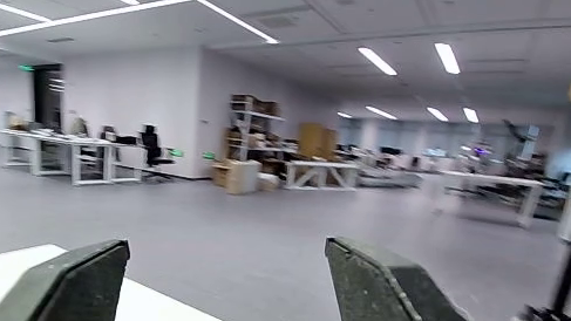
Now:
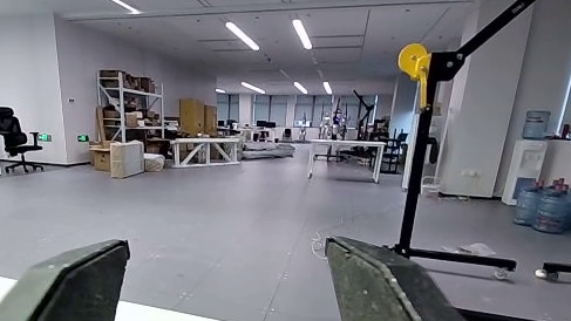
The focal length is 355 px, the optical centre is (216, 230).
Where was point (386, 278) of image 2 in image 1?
on the gripper
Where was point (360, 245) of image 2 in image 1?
on the gripper
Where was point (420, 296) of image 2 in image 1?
on the gripper
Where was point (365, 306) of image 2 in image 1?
on the gripper
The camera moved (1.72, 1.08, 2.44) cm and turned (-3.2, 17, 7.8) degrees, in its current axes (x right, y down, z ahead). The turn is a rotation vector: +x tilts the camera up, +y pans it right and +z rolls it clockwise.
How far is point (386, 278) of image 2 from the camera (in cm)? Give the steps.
Match in image 1: it moves with the camera, so can't triangulate
Depth ~ 6.9 cm
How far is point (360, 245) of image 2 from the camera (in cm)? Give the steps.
Match in image 1: it moves with the camera, so can't triangulate
Depth ~ 8.4 cm
